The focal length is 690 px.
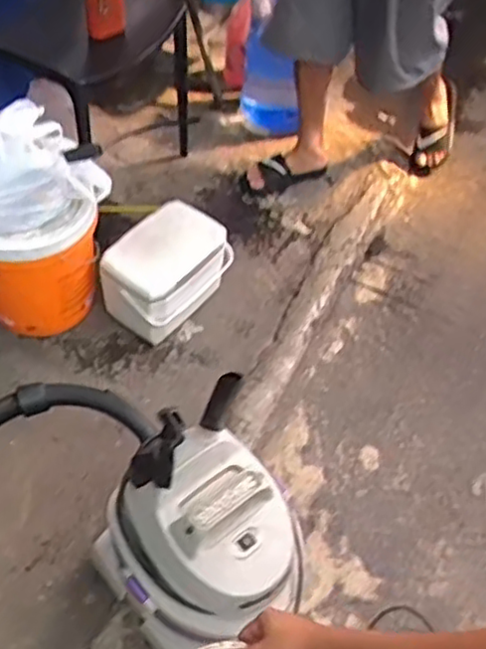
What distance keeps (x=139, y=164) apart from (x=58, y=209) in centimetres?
57.9

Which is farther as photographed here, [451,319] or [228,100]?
[228,100]

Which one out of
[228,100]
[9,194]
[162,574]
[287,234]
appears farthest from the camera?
[228,100]

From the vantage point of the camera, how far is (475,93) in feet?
7.423

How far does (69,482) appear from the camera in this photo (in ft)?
4.569

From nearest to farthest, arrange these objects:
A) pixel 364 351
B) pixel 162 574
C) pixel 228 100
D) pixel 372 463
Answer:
pixel 162 574, pixel 372 463, pixel 364 351, pixel 228 100

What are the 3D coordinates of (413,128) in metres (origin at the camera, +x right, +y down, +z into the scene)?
(0.513, -0.588, 2.155)

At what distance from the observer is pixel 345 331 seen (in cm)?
171.2

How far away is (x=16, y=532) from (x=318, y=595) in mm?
598

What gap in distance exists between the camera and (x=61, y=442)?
1446mm

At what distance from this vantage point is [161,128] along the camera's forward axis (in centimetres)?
209.3

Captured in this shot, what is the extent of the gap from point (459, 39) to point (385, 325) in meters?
1.470

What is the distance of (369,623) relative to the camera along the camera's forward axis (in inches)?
50.18

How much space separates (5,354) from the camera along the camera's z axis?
1.546 metres

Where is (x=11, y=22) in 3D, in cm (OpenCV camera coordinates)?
(-53.4, -69.5, 160.6)

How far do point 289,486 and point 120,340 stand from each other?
529mm

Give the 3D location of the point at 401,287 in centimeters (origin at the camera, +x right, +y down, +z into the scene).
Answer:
(41.1, -9.4, 184.0)

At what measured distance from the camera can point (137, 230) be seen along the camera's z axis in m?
1.552

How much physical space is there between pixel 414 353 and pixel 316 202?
0.534m

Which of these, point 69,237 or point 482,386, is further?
point 482,386

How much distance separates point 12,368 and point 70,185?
0.441 meters

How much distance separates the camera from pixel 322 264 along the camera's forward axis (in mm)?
1824

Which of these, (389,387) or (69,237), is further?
(389,387)
